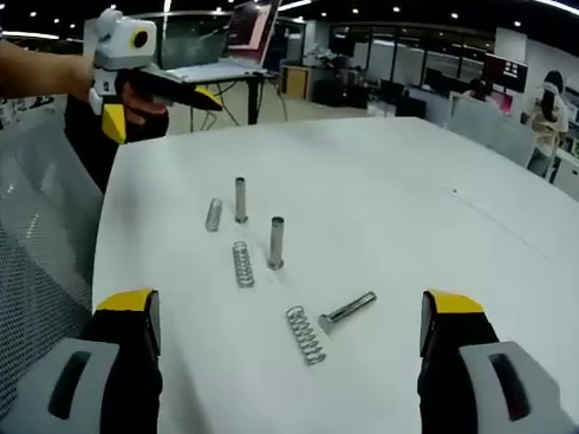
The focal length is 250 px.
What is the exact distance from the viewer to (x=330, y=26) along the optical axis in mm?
4598

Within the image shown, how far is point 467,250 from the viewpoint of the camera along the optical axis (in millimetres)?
283

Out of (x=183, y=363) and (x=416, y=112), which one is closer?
(x=183, y=363)

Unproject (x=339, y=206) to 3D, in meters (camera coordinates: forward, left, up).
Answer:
(0.354, -0.072, 0.015)

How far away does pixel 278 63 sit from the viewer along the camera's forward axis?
485.8 centimetres

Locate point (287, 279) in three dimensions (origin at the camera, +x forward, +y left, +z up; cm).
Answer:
(24.0, 0.1, -6.1)

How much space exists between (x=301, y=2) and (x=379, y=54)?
2.19 metres

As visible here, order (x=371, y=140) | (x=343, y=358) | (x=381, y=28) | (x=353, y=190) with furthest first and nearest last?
(x=381, y=28)
(x=371, y=140)
(x=353, y=190)
(x=343, y=358)

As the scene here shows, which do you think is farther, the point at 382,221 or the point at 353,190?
the point at 353,190

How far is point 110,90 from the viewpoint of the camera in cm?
19.7

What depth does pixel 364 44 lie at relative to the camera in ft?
14.85

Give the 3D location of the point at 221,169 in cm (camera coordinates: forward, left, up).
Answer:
(42.3, 11.9, 8.2)

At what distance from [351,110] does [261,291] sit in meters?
4.99

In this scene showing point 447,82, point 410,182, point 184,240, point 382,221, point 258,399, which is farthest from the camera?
point 447,82

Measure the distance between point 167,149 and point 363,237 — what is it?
44.1cm

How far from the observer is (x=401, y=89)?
4.18m

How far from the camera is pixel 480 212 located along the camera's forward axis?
366 mm

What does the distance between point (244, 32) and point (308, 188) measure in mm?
627

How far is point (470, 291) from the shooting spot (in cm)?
22.3

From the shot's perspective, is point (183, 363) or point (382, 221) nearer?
point (183, 363)

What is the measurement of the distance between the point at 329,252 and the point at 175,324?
6.87 inches

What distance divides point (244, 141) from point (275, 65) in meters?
5.35

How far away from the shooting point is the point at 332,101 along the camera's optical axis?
185.72 inches
